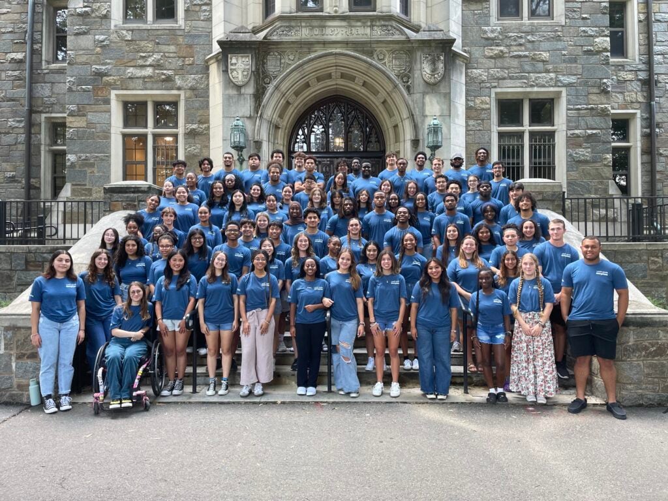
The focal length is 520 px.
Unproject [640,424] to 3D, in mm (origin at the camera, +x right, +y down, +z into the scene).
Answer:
(2814, 1597, 4781)

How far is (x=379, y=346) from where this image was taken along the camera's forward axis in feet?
18.5

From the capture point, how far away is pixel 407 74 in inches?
432

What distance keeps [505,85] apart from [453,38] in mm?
1931

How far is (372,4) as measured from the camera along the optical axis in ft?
37.2

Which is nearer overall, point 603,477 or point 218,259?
point 603,477

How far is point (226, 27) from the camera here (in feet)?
37.8

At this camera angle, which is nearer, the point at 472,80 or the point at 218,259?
the point at 218,259

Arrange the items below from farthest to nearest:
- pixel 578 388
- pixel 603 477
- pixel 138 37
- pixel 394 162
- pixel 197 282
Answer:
pixel 138 37 > pixel 394 162 > pixel 197 282 > pixel 578 388 > pixel 603 477

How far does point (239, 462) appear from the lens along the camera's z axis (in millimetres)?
3885

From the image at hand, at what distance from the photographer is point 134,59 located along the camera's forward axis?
12055 millimetres

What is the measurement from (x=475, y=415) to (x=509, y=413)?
0.34 metres

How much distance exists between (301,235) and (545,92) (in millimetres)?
8764

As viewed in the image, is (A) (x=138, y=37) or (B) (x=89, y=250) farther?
(A) (x=138, y=37)

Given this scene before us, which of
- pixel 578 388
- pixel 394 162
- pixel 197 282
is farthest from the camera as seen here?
pixel 394 162

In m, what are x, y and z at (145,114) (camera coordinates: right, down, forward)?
(-4.51, -3.26, 12.48)

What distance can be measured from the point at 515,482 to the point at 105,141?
37.9 feet

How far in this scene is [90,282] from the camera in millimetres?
5738

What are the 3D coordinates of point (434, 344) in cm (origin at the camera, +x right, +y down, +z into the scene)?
(106, 99, 550)

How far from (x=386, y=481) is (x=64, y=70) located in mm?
13833

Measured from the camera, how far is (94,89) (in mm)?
12055

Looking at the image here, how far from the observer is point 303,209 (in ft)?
26.1

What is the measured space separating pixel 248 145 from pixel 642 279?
779cm
